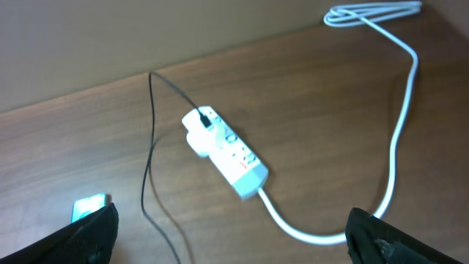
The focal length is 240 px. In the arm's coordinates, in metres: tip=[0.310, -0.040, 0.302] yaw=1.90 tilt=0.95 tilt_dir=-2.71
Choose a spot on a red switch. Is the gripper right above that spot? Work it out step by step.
Red switch: pixel (243, 165)
Where the gripper would land: (262, 253)
Offset right in the picture ~ -0.024 m
Offset up in the picture ~ 0.136 m
Picture right, in the arm's axes = (cos(yaw), sin(yaw)) = (cos(1.90), sin(1.90)) = (-0.323, 0.946)
Picture up, in the arm's axes = (-sin(yaw), cos(yaw)) = (-0.946, -0.323)
Move = offset right * picture right + offset up * picture up = -0.024 * (-0.323, 0.946) + 0.136 * (-0.946, -0.323) = (-0.121, -0.067) m
New position = tip + move = (0.310, -0.040) + (-0.121, -0.067) = (0.189, -0.107) m
Distance to move = sqrt((-0.121)**2 + (-0.067)**2) = 0.138 m
Lined up (within 0.02 m)? 0.138 >= 0.02, so no
